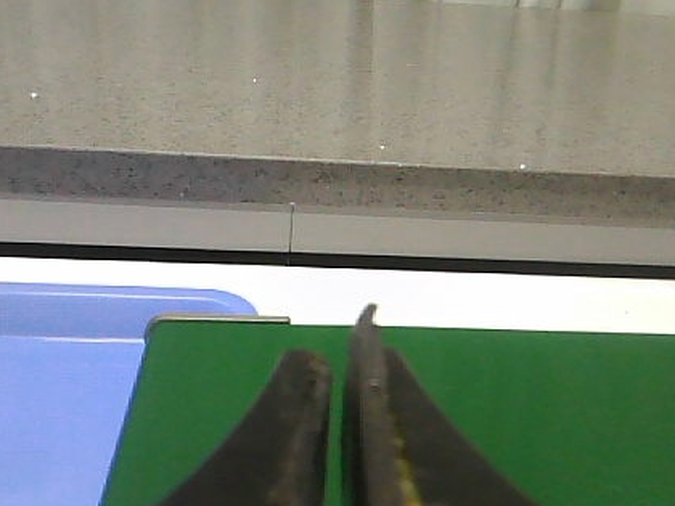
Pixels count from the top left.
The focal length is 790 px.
Q: From where this photo was taken, how far away is the spot at (339,148)?
[1] 62 centimeters
[2] 37 centimeters
A: 1
Q: From where this photo was taken, how far away is the spot at (155,235)?
[1] 63 centimeters
[2] 18 centimeters
[3] 34 centimeters
A: 1
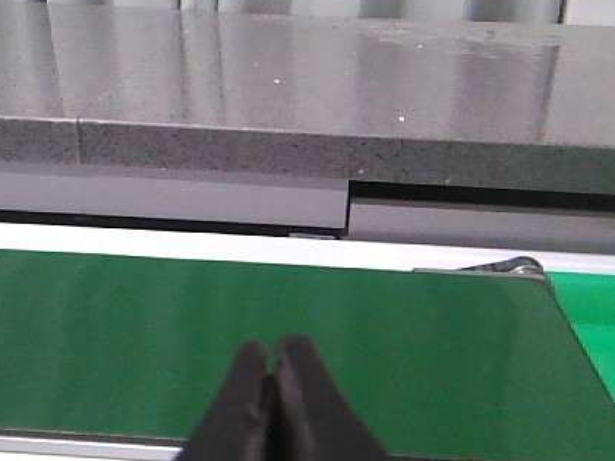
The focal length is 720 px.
Q: From where this photo was taken, how far away is the spot at (87,413)?
[1] 29 centimeters
[2] 51 centimeters
[3] 87 centimeters
A: 1
Q: From where this photo was taken, how far away is the spot at (438,2)?
[1] 40 centimeters
[2] 191 centimeters
[3] 67 centimeters
[4] 113 centimeters
A: 4
